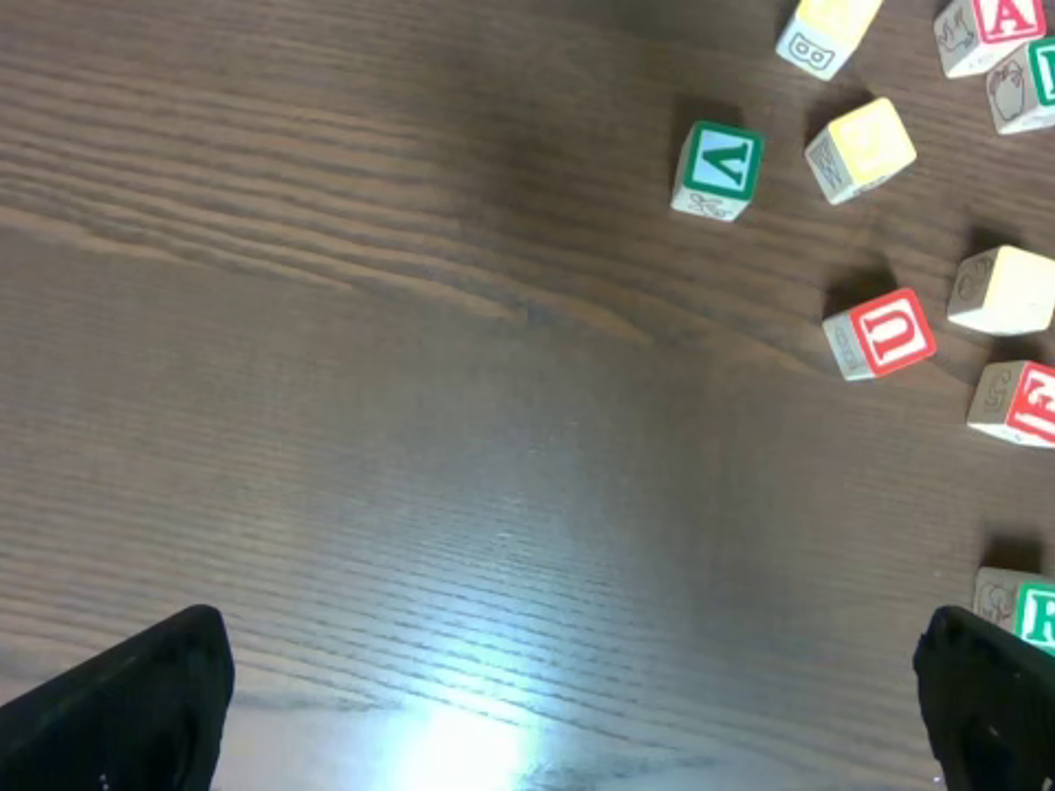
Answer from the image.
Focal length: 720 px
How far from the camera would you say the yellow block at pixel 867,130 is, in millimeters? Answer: Its depth is about 299mm.
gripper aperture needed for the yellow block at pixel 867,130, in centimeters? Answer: 2.9cm wide.
